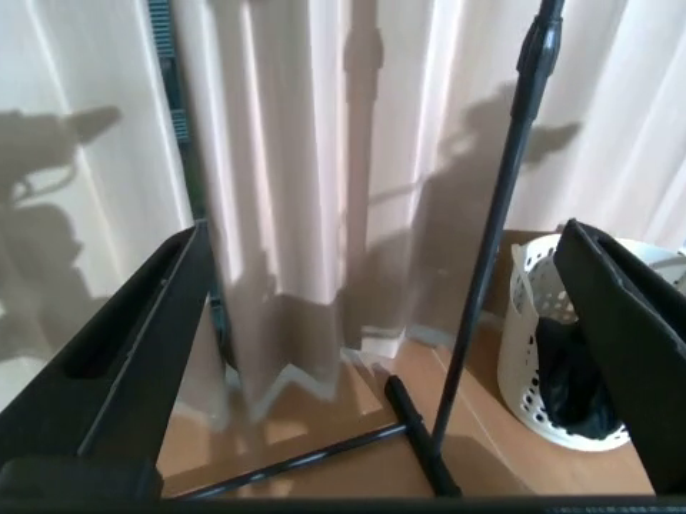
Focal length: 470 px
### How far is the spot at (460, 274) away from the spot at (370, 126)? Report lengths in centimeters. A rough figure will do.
Straight line: 46cm.

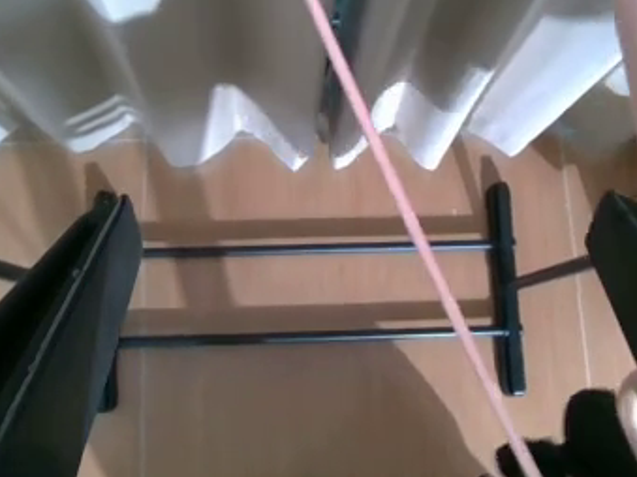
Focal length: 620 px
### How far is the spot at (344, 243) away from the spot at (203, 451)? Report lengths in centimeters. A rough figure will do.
Straight line: 46cm.

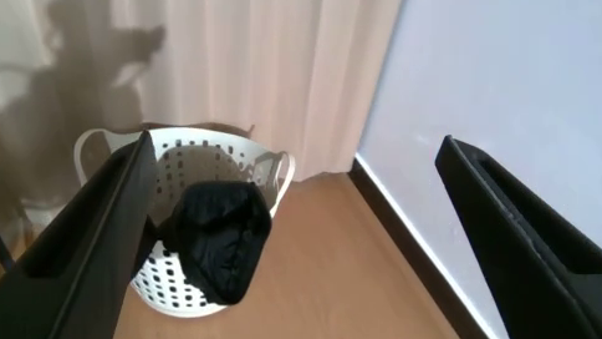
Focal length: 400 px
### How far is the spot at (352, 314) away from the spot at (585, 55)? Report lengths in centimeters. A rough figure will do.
Straight line: 73cm.

